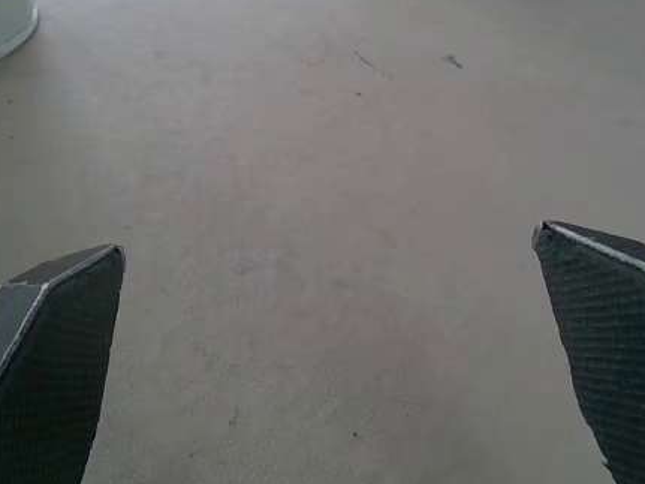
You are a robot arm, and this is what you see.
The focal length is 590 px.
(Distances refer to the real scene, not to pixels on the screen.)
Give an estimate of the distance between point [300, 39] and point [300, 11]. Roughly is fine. 2 cm
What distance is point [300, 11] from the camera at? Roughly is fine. 22 cm
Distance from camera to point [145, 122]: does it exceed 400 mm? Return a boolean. false
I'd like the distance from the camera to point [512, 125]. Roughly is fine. 20 cm
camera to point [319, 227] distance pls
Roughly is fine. 15 cm
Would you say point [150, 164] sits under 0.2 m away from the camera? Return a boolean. true
